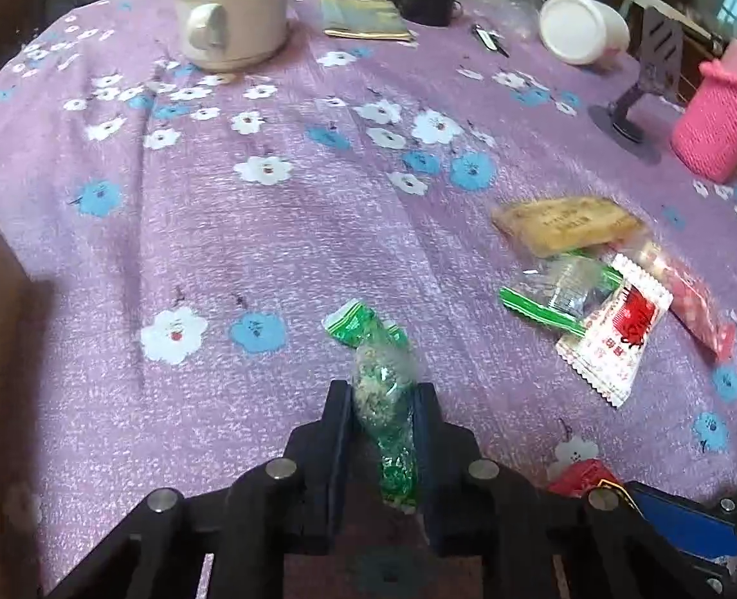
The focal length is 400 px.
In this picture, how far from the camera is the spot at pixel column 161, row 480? 4 inches.
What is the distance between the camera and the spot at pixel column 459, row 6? 15 inches.
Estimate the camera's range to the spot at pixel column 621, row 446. 5 inches.
